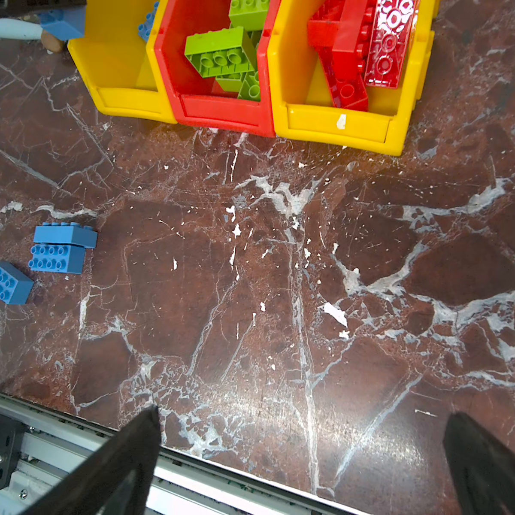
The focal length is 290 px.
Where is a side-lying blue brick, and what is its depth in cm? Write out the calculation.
Position in the image: (53, 258)
Edges: (32, 256), (84, 260)
Size in the image = √((84 − 32)² + (260 − 256)²) = 52 px
Actual size ≈ 6.8 cm
Distance = focal length × actual size ÷ size in the image = 290 × 6.8 ÷ 52 = 37.9 cm
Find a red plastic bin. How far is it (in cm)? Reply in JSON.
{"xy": [201, 108], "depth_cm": 29.7}
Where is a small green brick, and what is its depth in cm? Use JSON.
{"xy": [219, 52], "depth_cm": 28.7}
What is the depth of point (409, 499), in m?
0.236
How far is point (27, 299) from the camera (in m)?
0.391
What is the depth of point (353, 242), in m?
0.276
